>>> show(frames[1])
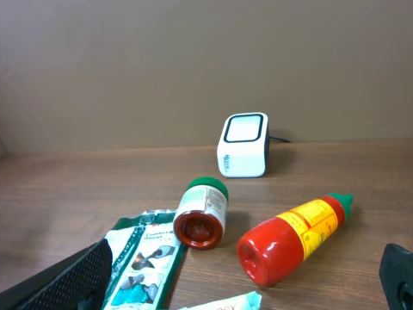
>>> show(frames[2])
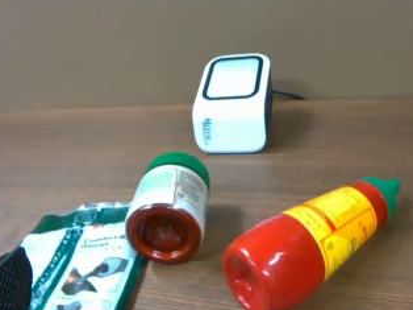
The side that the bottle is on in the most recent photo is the right.
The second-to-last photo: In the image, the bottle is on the right.
